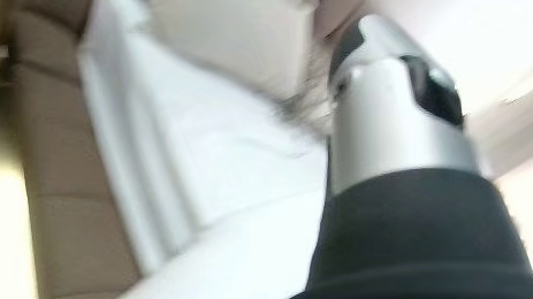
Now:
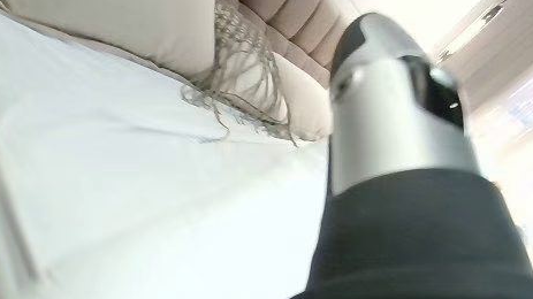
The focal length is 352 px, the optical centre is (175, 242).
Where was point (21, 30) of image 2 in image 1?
[172, 60]
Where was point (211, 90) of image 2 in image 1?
[292, 114]
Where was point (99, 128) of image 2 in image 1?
[225, 137]
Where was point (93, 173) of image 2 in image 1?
[226, 168]
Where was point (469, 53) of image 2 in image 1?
[531, 103]
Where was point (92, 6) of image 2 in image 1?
[220, 44]
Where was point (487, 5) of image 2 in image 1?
out of view
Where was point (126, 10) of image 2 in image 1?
[242, 49]
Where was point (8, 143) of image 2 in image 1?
[178, 141]
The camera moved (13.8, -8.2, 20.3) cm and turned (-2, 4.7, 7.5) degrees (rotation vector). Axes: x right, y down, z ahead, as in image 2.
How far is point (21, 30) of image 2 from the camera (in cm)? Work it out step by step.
Match in image 1: (172, 60)
Lens distortion: small
Without the rotation = (172, 60) rotated by (2, -4.7, -7.5) degrees = (118, 47)
Parallax in x = 118 - 21 = 97 px
Pixels from centre = 118 - 175 = -57 px
Depth = (focal length * move right - pixels from centre * move ahead) / parallax = (352 * 13.8 - (-57) * 20.3) / 97 = (4857.6 - (-1157.1)) / 97 = 6014.7 / 97 = 62.0 cm
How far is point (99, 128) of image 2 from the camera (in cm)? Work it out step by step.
Match in image 1: (225, 137)
Lens distortion: small
Without the rotation = (225, 137) rotated by (2, -4.7, -7.5) degrees = (181, 120)
Parallax in x = 181 - 99 = 82 px
Pixels from centre = 181 - 175 = 6 px
Depth = (focal length * move right - pixels from centre * move ahead) / parallax = (352 * 13.8 - 6 * 20.3) / 82 = (4857.6 - 121.8) / 82 = 4735.8 / 82 = 57.8 cm
